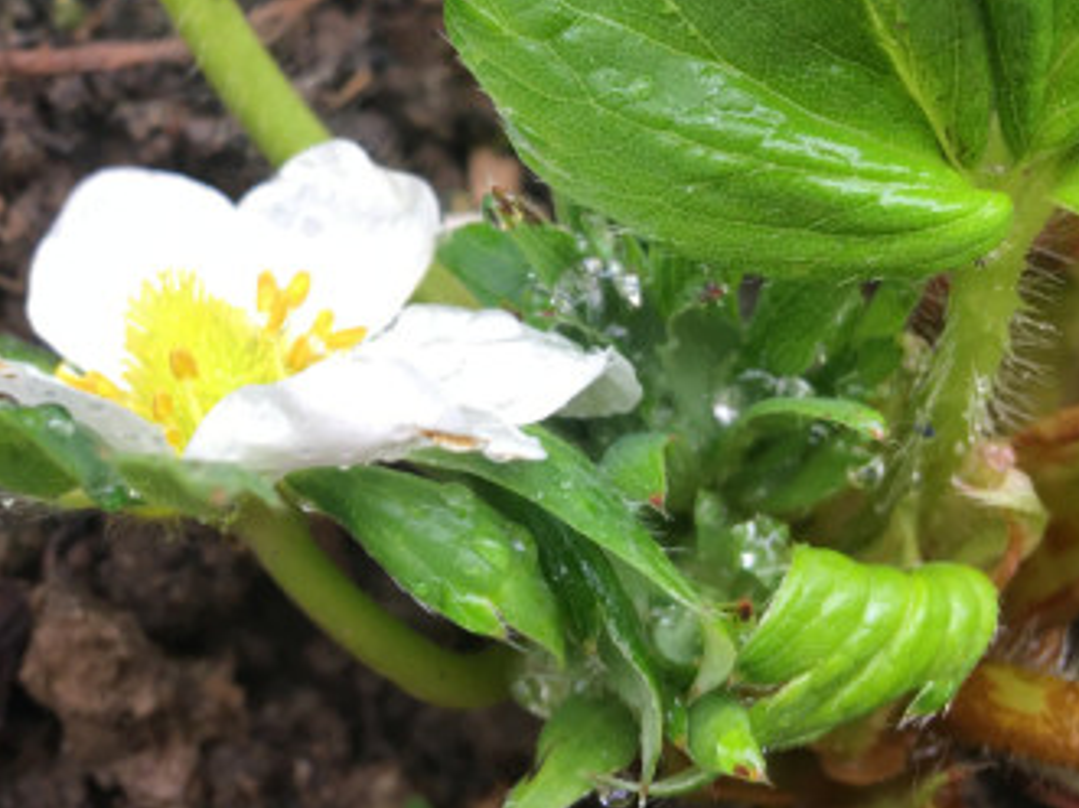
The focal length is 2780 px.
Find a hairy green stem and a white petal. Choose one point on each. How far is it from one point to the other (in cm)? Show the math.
Hairy green stem: pixel (979, 340), depth ~ 10.7 cm
White petal: pixel (409, 395), depth ~ 9.4 cm
Offset in the image plane ~ 2.2 cm
Depth offset = 10.7 - 9.4 = 1.3 cm
Total distance = sqrt(offset in the image plane**2 + depth offset**2) = sqrt(2.2**2 + 1.3**2) = 2.6 cm
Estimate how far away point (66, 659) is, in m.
0.123
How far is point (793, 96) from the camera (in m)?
0.101
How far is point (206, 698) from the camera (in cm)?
12.6
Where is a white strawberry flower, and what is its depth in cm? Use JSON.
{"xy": [265, 330], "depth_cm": 11.2}
